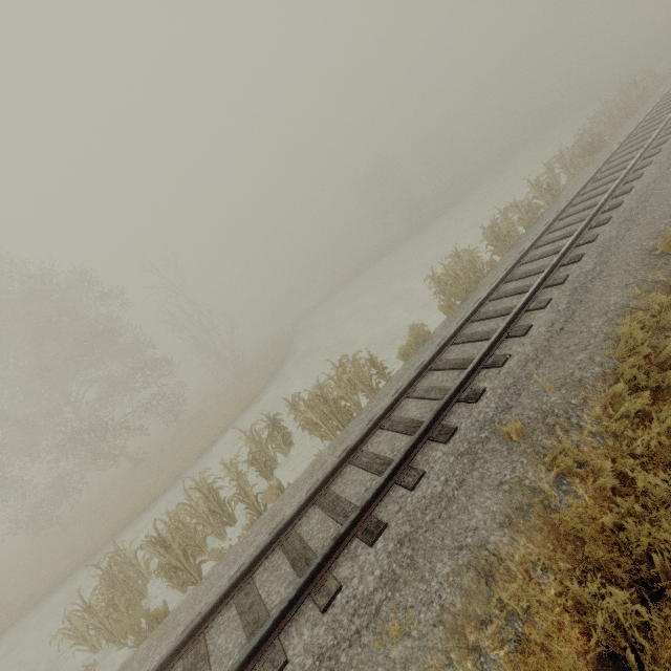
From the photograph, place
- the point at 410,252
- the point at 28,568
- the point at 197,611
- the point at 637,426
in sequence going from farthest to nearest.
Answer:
1. the point at 410,252
2. the point at 28,568
3. the point at 197,611
4. the point at 637,426

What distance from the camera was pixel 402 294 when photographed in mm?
21766

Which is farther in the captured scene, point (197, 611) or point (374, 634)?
point (197, 611)

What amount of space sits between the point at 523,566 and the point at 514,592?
0.29m

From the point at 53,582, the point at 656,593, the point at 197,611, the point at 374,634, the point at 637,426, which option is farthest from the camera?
the point at 53,582

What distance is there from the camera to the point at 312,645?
4.09 m

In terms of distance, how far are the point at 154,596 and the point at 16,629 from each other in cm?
1007

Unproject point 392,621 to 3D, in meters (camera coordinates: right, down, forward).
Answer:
(0.64, 3.20, 3.76)

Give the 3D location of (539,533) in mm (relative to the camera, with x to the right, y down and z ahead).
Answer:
(2366, 2293, 3893)

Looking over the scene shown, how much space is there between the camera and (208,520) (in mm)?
8977

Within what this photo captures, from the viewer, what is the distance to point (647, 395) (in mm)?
4418

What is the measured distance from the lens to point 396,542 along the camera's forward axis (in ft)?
15.2

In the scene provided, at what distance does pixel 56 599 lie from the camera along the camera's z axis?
535 inches

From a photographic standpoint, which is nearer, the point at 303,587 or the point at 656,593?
the point at 656,593

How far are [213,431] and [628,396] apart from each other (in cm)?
1965

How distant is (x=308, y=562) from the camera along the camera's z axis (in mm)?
5223

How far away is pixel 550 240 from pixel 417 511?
31.0ft

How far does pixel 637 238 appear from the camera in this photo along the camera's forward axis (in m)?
7.65

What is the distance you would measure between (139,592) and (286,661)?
7440 mm
